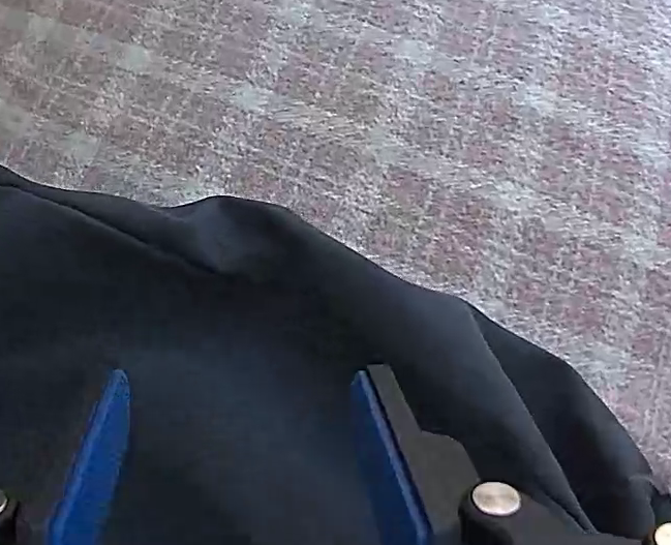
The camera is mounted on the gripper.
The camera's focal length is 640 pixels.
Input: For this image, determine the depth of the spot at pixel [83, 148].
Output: 20.1 cm
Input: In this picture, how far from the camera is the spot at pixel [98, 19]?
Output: 21.5 cm
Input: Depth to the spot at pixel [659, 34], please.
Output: 21.6 cm
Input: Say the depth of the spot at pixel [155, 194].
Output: 19.7 cm
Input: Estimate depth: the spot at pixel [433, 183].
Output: 19.9 cm
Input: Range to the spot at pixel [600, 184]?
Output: 19.9 cm
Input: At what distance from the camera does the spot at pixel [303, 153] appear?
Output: 20.1 cm
